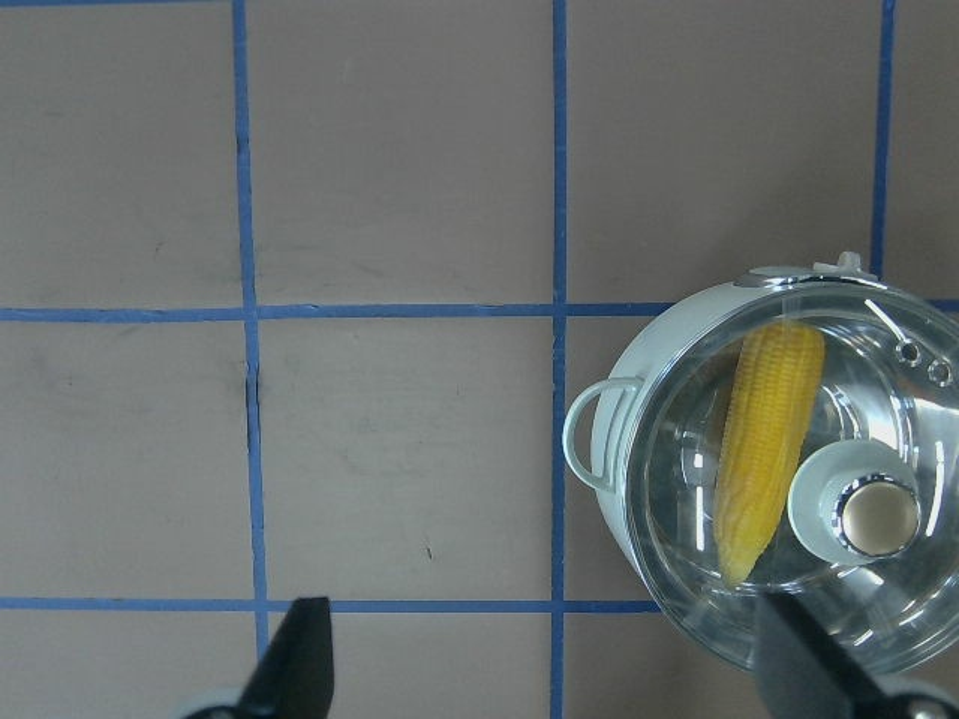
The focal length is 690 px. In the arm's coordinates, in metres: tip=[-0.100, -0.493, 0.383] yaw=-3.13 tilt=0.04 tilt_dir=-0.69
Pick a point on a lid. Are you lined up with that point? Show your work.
Lid: pixel (841, 366)
Spot straight below the gripper: (513, 395)
Error right in the picture ≈ 0.224 m
Error up in the picture ≈ 0.026 m
Picture right, in the arm's axes = (cos(yaw), sin(yaw)) = (cos(-3.13), sin(-3.13)) = (-1.000, -0.012)
Picture up, in the arm's axes = (-sin(yaw), cos(yaw)) = (0.012, -1.000)
Move = error right × picture right + error up × picture up = 0.224 × (-1.000, -0.012) + 0.026 × (0.012, -1.000) = (-0.224, -0.029) m
New position = tip + move = (-0.100, -0.493) + (-0.224, -0.029) = (-0.324, -0.522) m
Distance to move = √((-0.224)² + (-0.029)²) = 0.226 m
Lined up (within 0.02 m)? 0.226 ≥ 0.02, so no
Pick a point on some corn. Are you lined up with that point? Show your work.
Corn: pixel (776, 378)
Spot straight below the gripper: (513, 395)
Error right in the picture ≈ 0.168 m
Error up in the picture ≈ 0.022 m
Picture right, in the arm's axes = (cos(yaw), sin(yaw)) = (cos(-3.13), sin(-3.13)) = (-1.000, -0.012)
Picture up, in the arm's axes = (-sin(yaw), cos(yaw)) = (0.012, -1.000)
Move = error right × picture right + error up × picture up = 0.168 × (-1.000, -0.012) + 0.022 × (0.012, -1.000) = (-0.168, -0.024) m
New position = tip + move = (-0.100, -0.493) + (-0.168, -0.024) = (-0.268, -0.517) m
Distance to move = √((-0.168)² + (-0.024)²) = 0.170 m
Lined up (within 0.02 m)? 0.170 ≥ 0.02, so no
